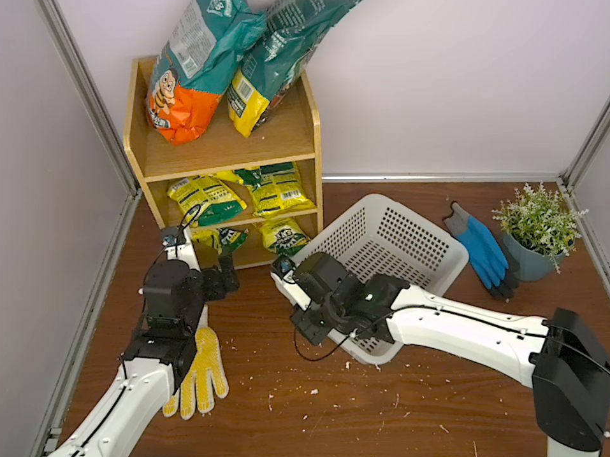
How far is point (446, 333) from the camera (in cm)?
53.8
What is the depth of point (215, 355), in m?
0.924
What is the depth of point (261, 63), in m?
0.776
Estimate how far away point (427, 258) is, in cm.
102.8
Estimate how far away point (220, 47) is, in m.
0.723
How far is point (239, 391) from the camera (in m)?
0.883
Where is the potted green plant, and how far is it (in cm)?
(540, 229), 91.4 cm
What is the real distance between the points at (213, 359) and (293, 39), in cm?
62.1
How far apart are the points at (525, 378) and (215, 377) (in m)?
0.602
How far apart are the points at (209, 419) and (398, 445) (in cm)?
34.7
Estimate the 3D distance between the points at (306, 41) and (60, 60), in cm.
57.2
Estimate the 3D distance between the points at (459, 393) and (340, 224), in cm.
40.5
